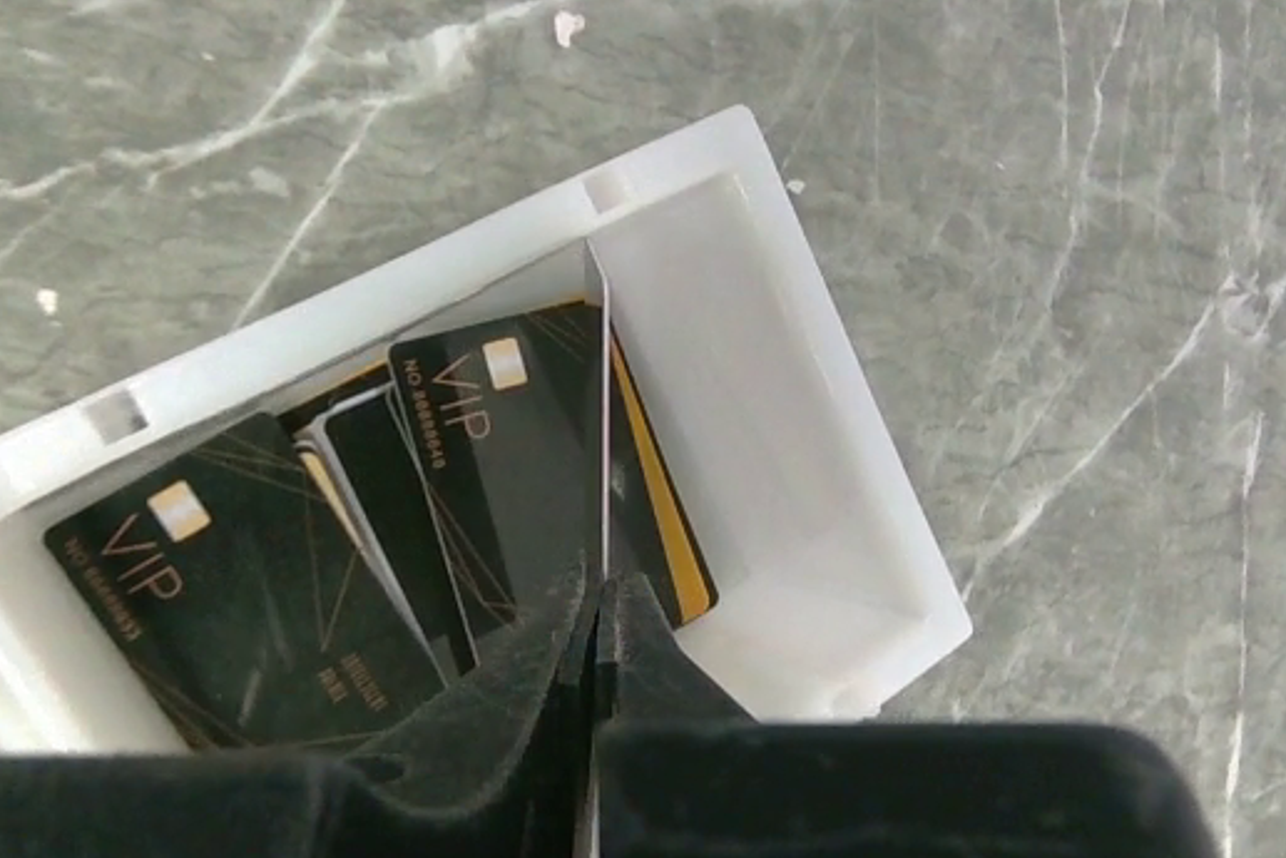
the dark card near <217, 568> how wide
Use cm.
5.2 cm
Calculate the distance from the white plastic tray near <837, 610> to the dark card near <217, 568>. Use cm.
13.9 cm
